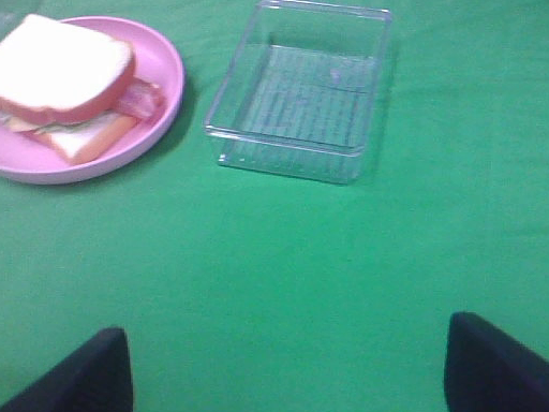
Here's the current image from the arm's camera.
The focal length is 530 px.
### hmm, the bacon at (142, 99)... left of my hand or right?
Left

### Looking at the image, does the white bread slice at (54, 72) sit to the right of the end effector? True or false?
False

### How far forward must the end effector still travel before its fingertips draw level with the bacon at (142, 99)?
39.5 centimeters

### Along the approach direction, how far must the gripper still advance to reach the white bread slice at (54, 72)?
38.3 centimeters

